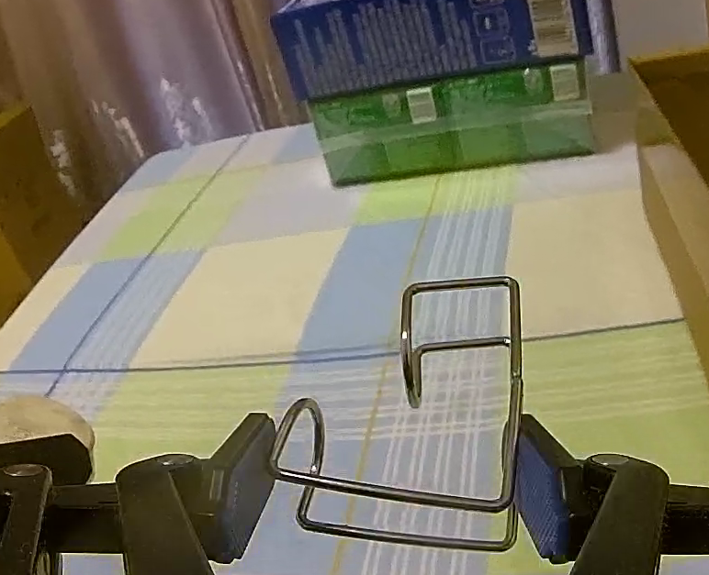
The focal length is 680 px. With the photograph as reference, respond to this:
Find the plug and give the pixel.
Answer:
(35, 425)

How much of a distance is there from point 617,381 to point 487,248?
0.179m

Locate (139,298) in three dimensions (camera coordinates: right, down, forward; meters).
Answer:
(-0.199, 0.011, 0.615)

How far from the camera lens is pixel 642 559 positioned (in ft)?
0.223

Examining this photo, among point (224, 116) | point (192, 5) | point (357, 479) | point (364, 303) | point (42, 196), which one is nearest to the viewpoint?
point (357, 479)

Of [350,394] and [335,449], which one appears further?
[350,394]

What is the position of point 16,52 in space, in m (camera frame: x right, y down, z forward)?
(-0.984, -0.666, 1.734)

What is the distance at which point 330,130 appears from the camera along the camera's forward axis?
646 millimetres

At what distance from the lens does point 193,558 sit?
0.073 metres

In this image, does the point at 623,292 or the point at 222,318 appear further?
the point at 222,318

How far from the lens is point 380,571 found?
0.315m

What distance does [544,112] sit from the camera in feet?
1.902

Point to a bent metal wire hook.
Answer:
(515, 368)

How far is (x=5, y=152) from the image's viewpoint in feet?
4.016

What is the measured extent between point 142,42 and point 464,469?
163.4 cm

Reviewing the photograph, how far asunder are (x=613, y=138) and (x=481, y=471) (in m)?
0.396

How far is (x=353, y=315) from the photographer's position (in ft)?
1.653

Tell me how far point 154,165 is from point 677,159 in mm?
730

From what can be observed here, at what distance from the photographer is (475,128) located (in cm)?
60.7
